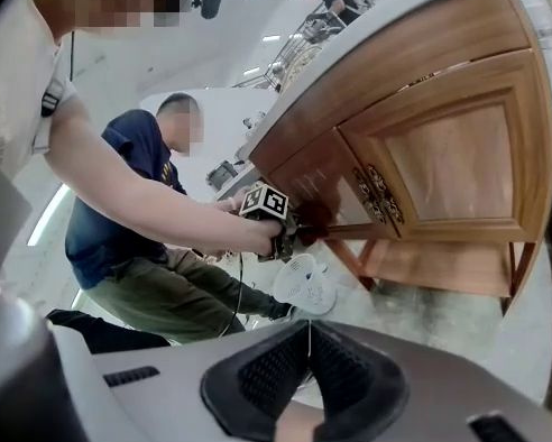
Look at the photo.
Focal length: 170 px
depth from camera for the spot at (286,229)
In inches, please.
15 inches.

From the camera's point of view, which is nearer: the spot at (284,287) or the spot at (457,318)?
The spot at (457,318).

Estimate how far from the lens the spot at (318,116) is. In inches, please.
10 inches.

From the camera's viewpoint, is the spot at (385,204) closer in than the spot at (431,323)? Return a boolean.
True

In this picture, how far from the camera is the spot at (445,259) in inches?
15 inches.

